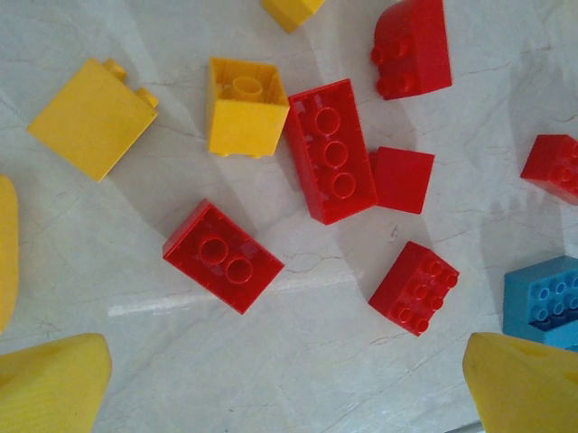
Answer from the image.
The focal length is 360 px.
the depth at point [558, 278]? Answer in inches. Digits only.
9.7
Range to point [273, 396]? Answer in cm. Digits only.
21.3
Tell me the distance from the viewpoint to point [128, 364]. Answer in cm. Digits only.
18.1
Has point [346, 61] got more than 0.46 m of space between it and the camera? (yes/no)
No.
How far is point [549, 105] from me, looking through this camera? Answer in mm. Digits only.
238
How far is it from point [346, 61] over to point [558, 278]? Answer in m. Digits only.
0.213
